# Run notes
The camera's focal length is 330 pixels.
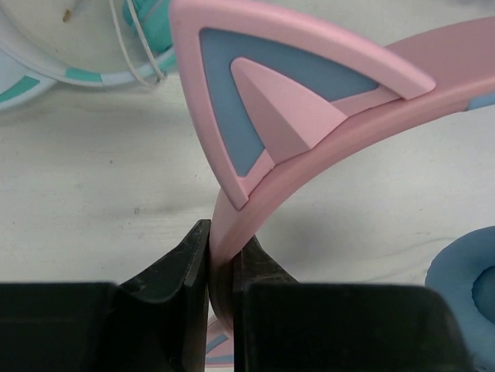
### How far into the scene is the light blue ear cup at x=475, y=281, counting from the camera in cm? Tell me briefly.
Roughly 16.2 centimeters.

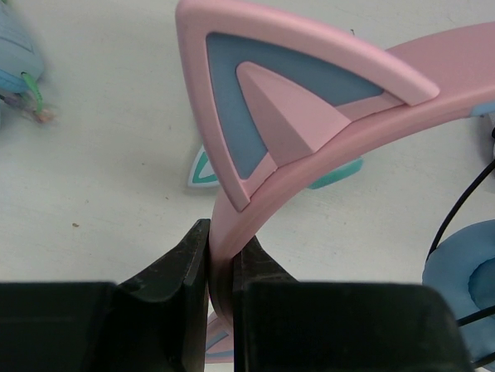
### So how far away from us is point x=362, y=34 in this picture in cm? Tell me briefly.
About 41.8 centimeters from the camera.

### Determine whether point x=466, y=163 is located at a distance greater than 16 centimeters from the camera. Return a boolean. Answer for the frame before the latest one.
True

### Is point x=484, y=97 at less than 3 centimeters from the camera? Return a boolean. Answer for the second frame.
False

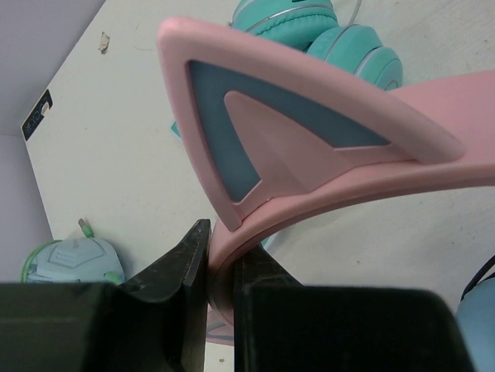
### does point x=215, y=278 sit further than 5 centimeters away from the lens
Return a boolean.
True

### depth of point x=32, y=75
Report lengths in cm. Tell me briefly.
50.6 centimeters from the camera.

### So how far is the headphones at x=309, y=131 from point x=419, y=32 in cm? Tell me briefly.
approx 23.0 centimeters

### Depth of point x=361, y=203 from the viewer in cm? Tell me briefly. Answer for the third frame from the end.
That's 33.3 centimeters.

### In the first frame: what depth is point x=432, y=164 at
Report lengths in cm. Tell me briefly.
Roughly 34.7 centimeters from the viewpoint.

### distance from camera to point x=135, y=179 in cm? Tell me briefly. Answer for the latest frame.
Maybe 41.4 centimeters.

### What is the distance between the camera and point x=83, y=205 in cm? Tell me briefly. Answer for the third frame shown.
47.6 centimeters from the camera.

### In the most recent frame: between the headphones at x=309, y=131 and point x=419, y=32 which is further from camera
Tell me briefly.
Point x=419, y=32 is the farther one.

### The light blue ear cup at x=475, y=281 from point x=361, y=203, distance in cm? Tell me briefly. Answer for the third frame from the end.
My estimate is 17.3 centimeters.

